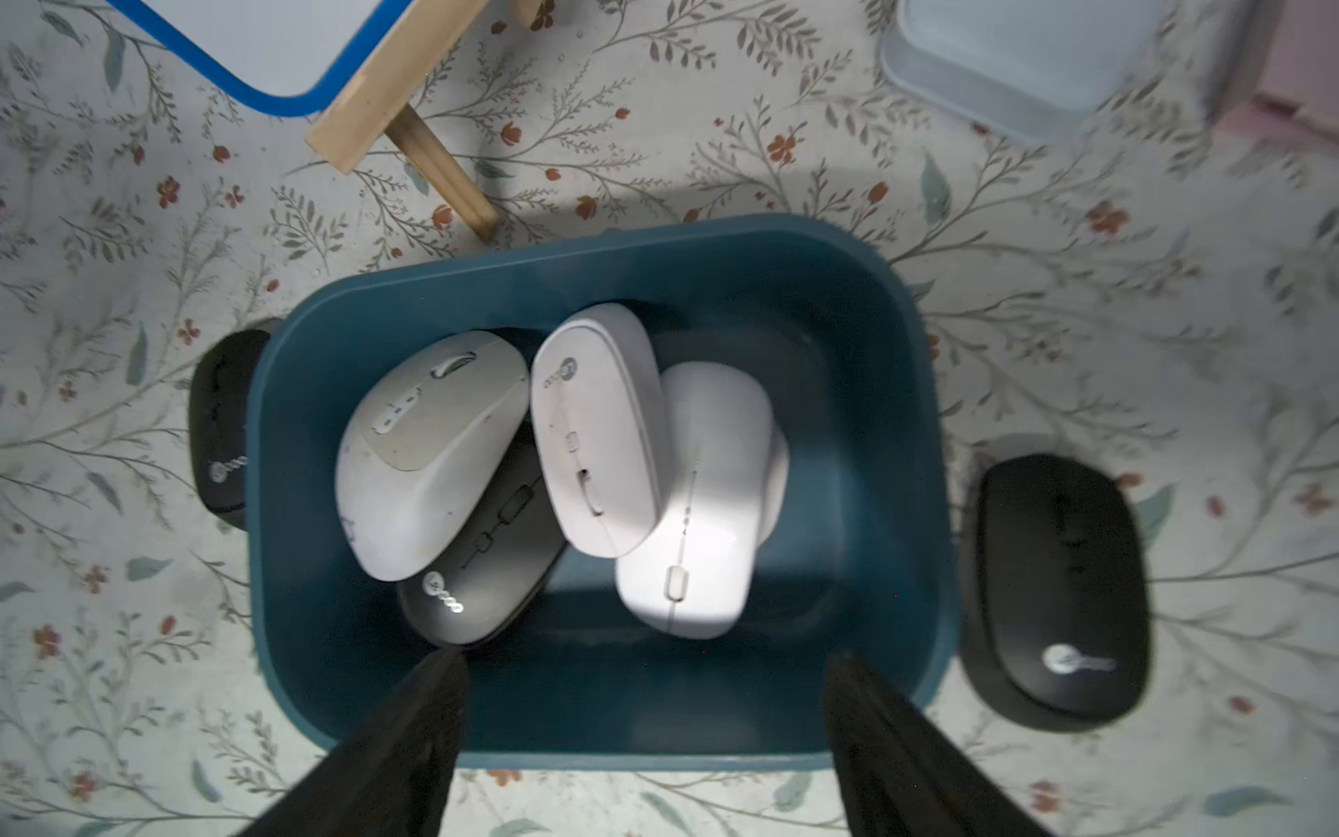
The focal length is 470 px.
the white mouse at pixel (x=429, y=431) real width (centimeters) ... 6
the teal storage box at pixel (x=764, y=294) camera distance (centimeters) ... 20
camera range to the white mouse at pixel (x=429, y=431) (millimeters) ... 185
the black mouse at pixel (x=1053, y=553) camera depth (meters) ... 0.17
